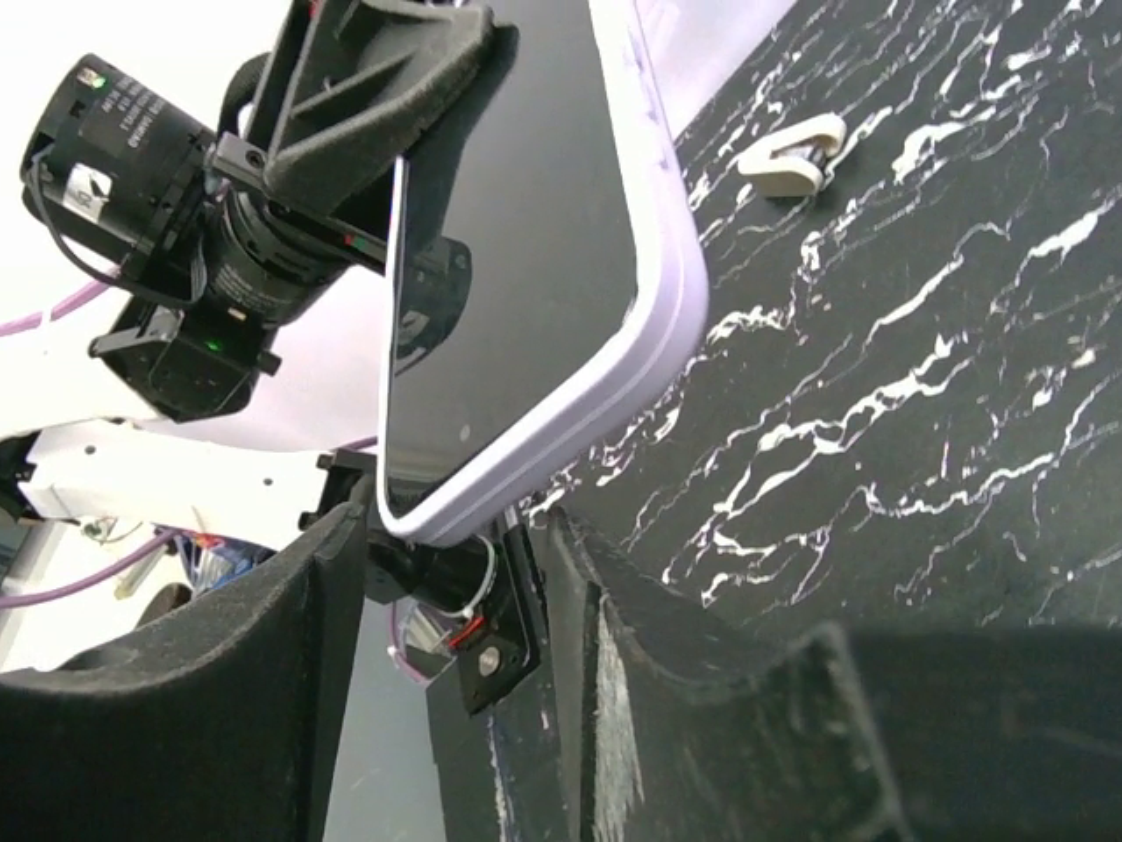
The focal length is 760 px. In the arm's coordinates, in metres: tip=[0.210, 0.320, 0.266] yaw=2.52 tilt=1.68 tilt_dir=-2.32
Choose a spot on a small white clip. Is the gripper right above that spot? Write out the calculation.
Small white clip: at (788, 156)
Where the gripper would land: (452, 518)
Gap right in the image ≈ 0.081 m
Gap up in the image ≈ 0.390 m
Image right, in the arm's axes = (cos(yaw), sin(yaw)) = (cos(2.52), sin(2.52)) = (-0.813, 0.582)
Image up, in the arm's axes = (-sin(yaw), cos(yaw)) = (-0.582, -0.813)
Move = gap right * image right + gap up * image up = 0.081 * (-0.813, 0.582) + 0.390 * (-0.582, -0.813) = (-0.293, -0.270) m
New position = tip + move = (0.210, 0.320) + (-0.293, -0.270) = (-0.083, 0.050) m
Length of the move = sqrt((-0.293)^2 + (-0.270)^2) = 0.398 m
Lined up (within 0.02 m)? 0.398 >= 0.02, so no
